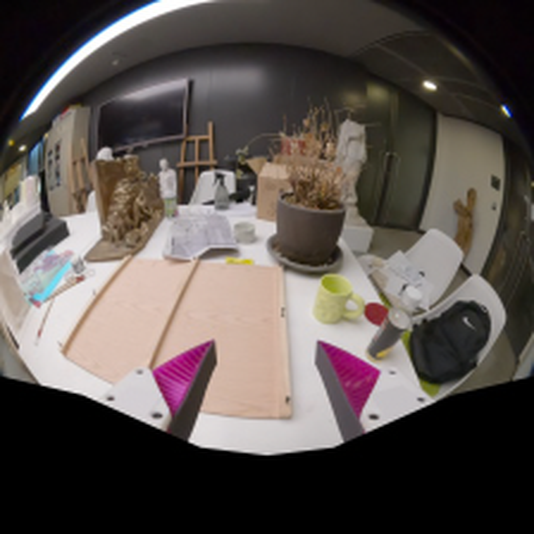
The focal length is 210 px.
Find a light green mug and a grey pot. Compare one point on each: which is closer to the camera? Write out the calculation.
Light green mug: pixel (330, 299), depth ~ 43.9 cm
Grey pot: pixel (303, 237), depth ~ 60.0 cm
Comparison: 43.9 < 60.0
Closer to the camera: light green mug
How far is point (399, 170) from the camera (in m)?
2.61
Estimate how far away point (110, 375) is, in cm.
28.6
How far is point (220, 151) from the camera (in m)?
2.23
